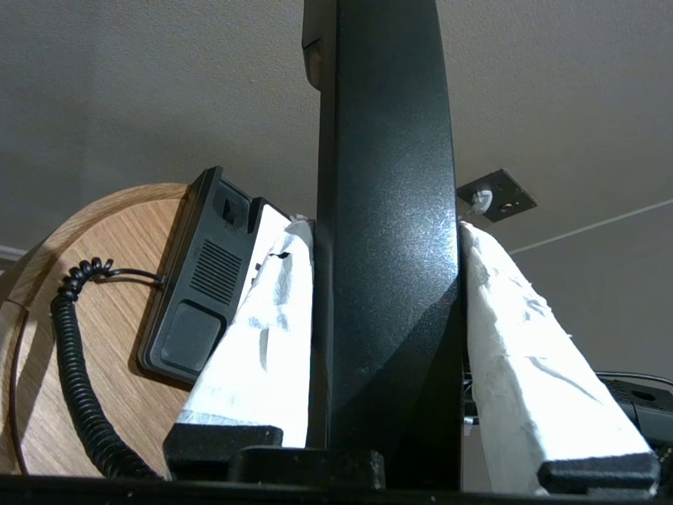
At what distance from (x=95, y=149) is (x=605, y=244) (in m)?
0.933

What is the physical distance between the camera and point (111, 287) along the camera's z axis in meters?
0.391

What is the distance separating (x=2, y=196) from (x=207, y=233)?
397 mm

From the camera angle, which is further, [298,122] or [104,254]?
[298,122]

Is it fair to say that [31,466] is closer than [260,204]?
Yes

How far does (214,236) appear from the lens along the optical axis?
0.439 meters

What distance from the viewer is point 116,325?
1.261ft

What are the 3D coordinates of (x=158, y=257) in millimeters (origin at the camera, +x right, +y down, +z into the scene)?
(-170, 4, 435)

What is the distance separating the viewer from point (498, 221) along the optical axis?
88.6 cm

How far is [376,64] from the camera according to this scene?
0.117 m

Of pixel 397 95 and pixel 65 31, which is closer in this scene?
pixel 397 95

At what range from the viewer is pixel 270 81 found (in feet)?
1.589

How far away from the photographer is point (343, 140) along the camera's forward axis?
0.358 ft

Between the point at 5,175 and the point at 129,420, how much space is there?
1.342 feet

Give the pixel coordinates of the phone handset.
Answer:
(384, 232)

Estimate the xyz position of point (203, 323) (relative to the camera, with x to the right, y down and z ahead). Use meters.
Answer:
(-0.123, 0.066, 0.423)

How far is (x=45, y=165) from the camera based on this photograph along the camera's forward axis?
576 millimetres

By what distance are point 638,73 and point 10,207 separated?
0.854m
